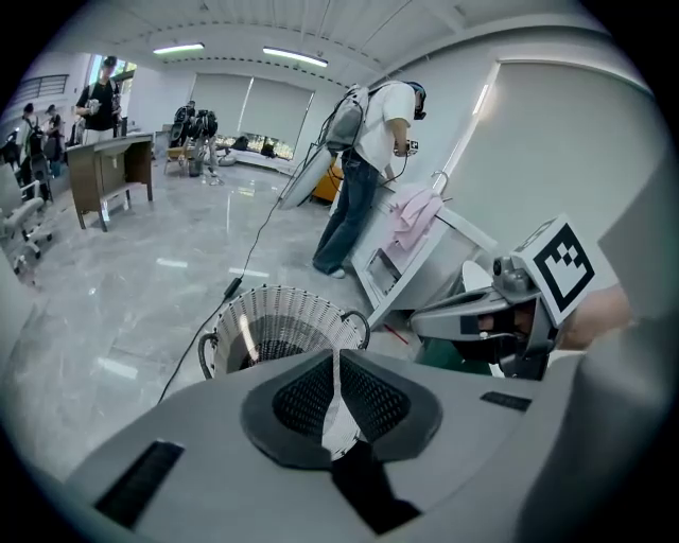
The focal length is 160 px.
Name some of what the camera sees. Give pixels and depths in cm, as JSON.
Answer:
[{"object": "basket", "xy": [281, 317], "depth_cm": 55.0}]

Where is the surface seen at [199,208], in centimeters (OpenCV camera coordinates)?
(-144.0, -68.6, 133.4)

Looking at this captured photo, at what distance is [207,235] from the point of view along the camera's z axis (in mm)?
1080

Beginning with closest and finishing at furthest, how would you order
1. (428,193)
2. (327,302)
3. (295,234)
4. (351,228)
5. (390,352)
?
(327,302)
(428,193)
(390,352)
(351,228)
(295,234)

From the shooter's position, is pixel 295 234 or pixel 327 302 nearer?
pixel 327 302

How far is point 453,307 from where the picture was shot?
134 mm

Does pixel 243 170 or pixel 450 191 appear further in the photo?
pixel 243 170

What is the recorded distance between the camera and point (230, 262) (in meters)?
0.98

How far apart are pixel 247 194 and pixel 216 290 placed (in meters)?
1.85

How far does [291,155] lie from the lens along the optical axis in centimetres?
377.5

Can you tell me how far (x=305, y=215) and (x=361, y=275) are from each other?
137.3 cm

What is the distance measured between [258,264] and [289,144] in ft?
14.21

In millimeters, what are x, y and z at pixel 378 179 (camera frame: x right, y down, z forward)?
(268, -584, 904)

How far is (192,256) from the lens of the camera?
0.88 m

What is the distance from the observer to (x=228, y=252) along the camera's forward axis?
103.8cm

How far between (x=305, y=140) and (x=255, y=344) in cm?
480.6

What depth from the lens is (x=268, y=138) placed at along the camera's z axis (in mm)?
3396

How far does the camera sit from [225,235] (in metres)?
1.17
